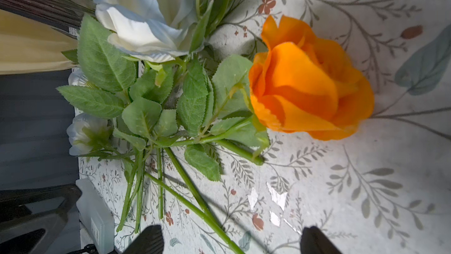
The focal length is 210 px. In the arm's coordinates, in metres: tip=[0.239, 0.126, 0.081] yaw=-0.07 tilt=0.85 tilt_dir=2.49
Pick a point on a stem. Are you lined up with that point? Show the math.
Stem: at (258, 161)
Where the gripper would land if it went straight down: (308, 190)
Gap right in the image ≈ -0.041 m
Gap up in the image ≈ 0.013 m
Image right, in the arm's axes = (cos(yaw), sin(yaw)) = (cos(-0.07), sin(-0.07)) = (0.998, -0.070)
Image up, in the arm's axes = (-sin(yaw), cos(yaw)) = (0.070, 0.998)
Move = gap right · image right + gap up · image up = -0.041 · (0.998, -0.070) + 0.013 · (0.070, 0.998) = (-0.040, 0.016) m
Goal = tip + move = (0.239, 0.126) + (-0.040, 0.016) = (0.199, 0.142) m
Length of the move = √((-0.040)² + 0.016²) = 0.043 m
Lined up (within 0.02 m)? 0.043 ≥ 0.02, so no
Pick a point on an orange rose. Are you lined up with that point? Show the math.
Orange rose: at (311, 93)
Where the gripper would land if it went straight down: (308, 190)
Gap right in the image ≈ 0.023 m
Gap up in the image ≈ 0.060 m
Image right, in the arm's axes = (cos(yaw), sin(yaw)) = (cos(-0.07), sin(-0.07)) = (0.998, -0.070)
Image up, in the arm's axes = (-sin(yaw), cos(yaw)) = (0.070, 0.998)
Move = gap right · image right + gap up · image up = 0.023 · (0.998, -0.070) + 0.060 · (0.070, 0.998) = (0.027, 0.058) m
Goal = tip + move = (0.239, 0.126) + (0.027, 0.058) = (0.266, 0.184) m
Length of the move = √(0.027² + 0.058²) = 0.064 m
Lined up (within 0.02 m)? 0.064 ≥ 0.02, so no
